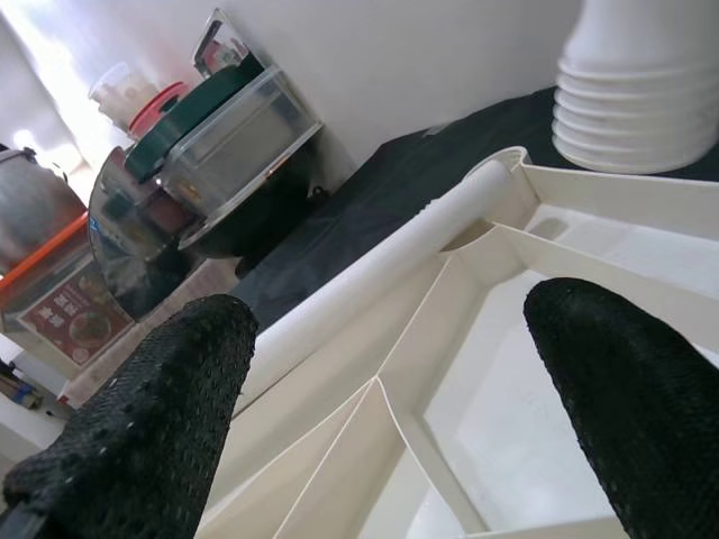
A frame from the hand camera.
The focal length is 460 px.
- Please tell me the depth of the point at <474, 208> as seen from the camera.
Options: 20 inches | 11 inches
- 11 inches
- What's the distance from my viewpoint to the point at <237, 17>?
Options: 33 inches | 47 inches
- 33 inches
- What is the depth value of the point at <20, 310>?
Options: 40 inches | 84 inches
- 40 inches
